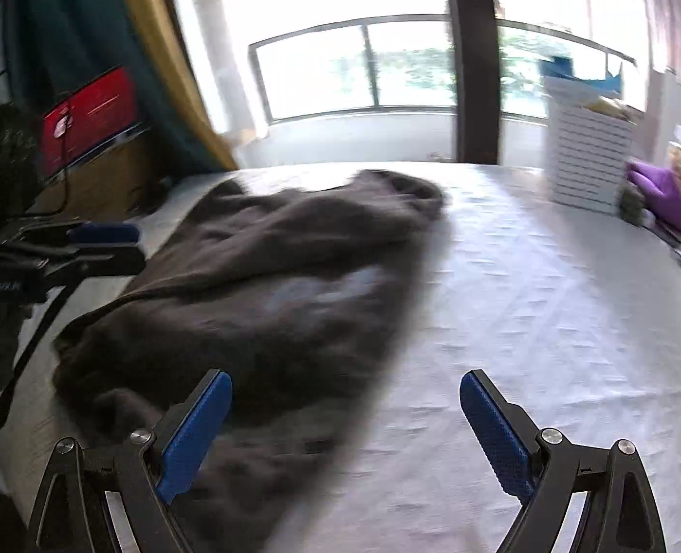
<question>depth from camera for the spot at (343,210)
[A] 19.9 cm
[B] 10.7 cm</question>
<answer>A</answer>
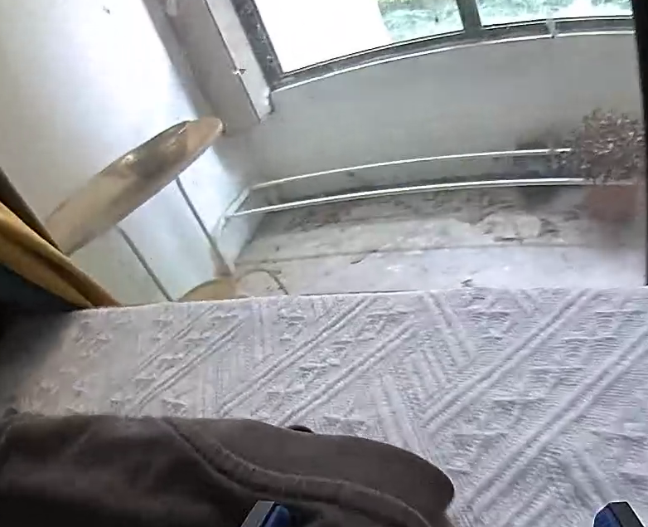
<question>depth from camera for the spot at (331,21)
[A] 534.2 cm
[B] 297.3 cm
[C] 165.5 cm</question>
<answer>C</answer>
